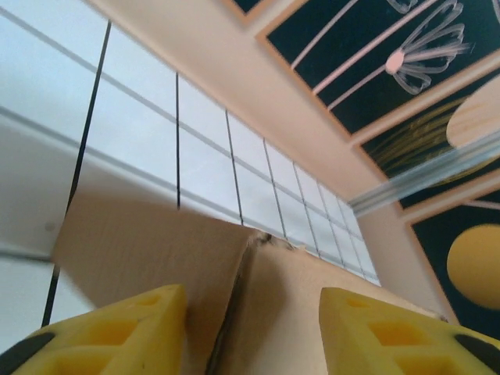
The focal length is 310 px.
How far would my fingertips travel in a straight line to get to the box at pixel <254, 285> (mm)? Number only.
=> 5
